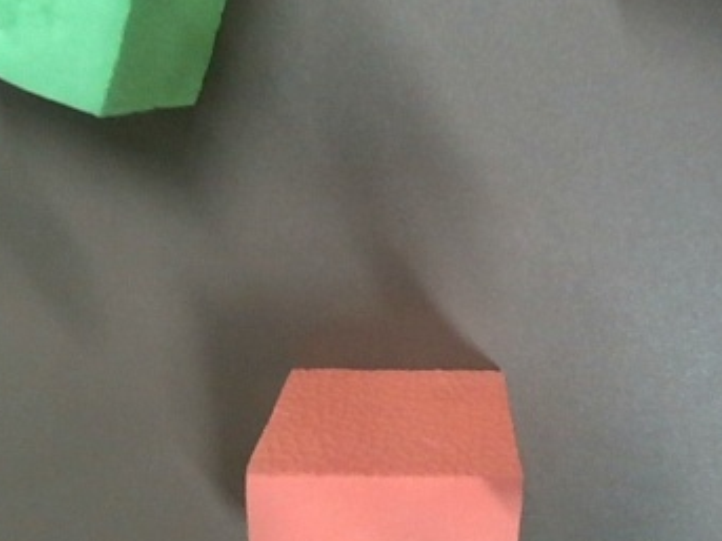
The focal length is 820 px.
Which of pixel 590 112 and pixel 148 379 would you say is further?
pixel 148 379

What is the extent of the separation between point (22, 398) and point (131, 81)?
0.387ft

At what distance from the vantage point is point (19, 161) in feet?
0.730

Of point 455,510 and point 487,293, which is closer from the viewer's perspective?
point 455,510

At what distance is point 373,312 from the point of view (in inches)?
8.83

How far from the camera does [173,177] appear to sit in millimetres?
220

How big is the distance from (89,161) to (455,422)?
11.8 cm

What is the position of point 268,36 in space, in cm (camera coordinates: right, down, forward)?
(-2.3, -5.9, 20.9)

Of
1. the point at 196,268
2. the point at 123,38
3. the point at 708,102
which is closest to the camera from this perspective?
the point at 123,38

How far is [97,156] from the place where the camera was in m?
0.220

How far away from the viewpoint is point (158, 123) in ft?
0.711

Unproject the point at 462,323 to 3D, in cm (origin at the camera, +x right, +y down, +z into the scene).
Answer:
(2.8, 1.5, 22.3)

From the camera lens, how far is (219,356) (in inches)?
9.13

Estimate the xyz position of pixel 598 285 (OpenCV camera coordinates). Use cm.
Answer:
(6.4, 0.4, 21.6)

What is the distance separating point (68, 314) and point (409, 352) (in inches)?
3.77

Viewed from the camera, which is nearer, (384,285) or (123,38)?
(123,38)

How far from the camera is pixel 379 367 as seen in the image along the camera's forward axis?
0.228 m

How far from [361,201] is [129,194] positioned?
62 millimetres

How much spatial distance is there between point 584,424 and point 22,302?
161 millimetres

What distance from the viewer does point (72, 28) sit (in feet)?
0.505

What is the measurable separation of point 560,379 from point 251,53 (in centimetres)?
12.0

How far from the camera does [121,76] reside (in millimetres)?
161

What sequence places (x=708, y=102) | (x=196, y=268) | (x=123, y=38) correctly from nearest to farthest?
1. (x=123, y=38)
2. (x=708, y=102)
3. (x=196, y=268)
